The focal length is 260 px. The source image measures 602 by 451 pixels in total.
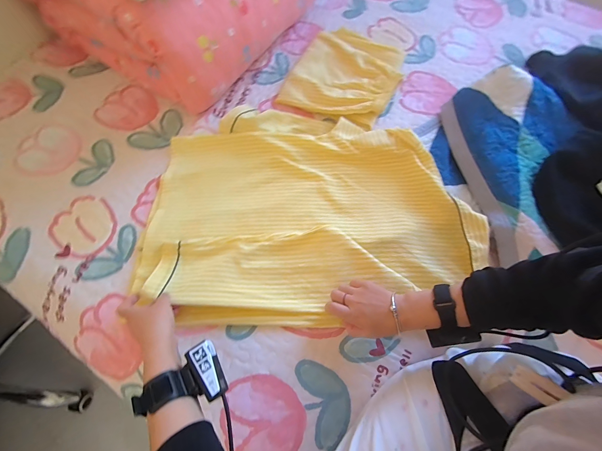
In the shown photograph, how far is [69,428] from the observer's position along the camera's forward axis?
0.83 meters

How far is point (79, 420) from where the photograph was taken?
0.83m

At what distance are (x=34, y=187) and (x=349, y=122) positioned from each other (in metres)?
0.70

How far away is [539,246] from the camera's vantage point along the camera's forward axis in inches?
18.20

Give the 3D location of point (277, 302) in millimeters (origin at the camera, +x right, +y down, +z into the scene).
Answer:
(-43, 142, 471)

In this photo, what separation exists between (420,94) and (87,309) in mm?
865

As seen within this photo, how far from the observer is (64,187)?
550 mm

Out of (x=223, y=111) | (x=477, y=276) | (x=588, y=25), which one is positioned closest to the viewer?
(x=477, y=276)

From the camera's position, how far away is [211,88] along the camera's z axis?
0.56m

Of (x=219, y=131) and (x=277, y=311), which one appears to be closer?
(x=277, y=311)

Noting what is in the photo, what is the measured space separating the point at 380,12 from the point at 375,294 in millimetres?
802

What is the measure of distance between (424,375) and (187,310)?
0.40 metres

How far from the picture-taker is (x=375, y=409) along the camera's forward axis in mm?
372

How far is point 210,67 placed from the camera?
1.721 ft

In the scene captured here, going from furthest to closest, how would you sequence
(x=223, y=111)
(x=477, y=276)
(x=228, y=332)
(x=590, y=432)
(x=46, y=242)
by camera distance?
1. (x=223, y=111)
2. (x=46, y=242)
3. (x=228, y=332)
4. (x=477, y=276)
5. (x=590, y=432)

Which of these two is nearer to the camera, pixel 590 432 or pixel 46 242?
pixel 590 432

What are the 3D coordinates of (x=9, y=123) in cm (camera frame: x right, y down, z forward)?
(-71.2, -24.8, 62.5)

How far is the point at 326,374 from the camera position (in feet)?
1.43

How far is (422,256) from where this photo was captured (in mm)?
495

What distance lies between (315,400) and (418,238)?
1.133 ft

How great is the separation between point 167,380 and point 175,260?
0.23 metres

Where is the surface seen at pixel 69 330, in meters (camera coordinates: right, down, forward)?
(-0.428, 0.194, 0.472)

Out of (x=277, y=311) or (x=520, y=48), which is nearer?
(x=277, y=311)
